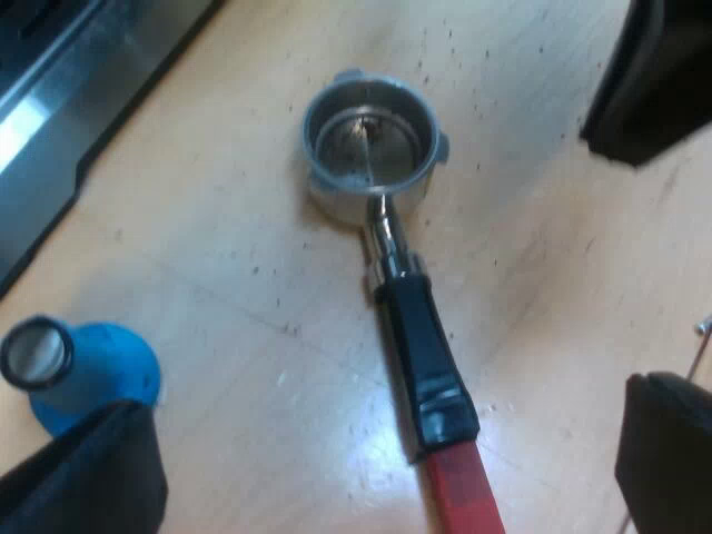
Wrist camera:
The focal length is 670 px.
### What is the depth value of the blue tamper located at (x=83, y=373)? Reply in plain English.
The distance from the camera to the blue tamper located at (x=83, y=373) comes out to 23.0 cm.

### how much deeper in the frame is the spot at (x=566, y=230) than the spot at (x=353, y=502)
Reply in plain English.
The additional distance from the camera to the spot at (x=566, y=230), beyond the spot at (x=353, y=502), is 4.4 cm.

### the depth at the metal holder located at (x=367, y=145)? Reply in plain English.
The metal holder located at (x=367, y=145) is at a depth of 31.5 cm.

### Is the spot at (x=638, y=456) nearer the camera than the spot at (x=514, y=339), or is it the reverse? Reply in plain English.
Looking at the spot at (x=638, y=456) and the spot at (x=514, y=339), what sits nearer the lens is the spot at (x=638, y=456).

### what is distance of the spot at (x=305, y=196) to the camera
Reply in plain English.
The spot at (x=305, y=196) appears at a camera distance of 31.6 cm.

### Compute the depth of the spot at (x=151, y=401) in camera coordinates. Reply in plain English.
Relative to the camera, the spot at (x=151, y=401) sits at a depth of 27.7 cm.

### What's the depth to the spot at (x=191, y=432)? Reply in plain English.
Looking through the camera, the spot at (x=191, y=432) is about 28.0 cm away.

### How much is the distance from the metal holder located at (x=367, y=145) to the blue tamper located at (x=83, y=373)? Reply in plain English.
From the metal holder located at (x=367, y=145) to the blue tamper located at (x=83, y=373) it is 16.0 cm.

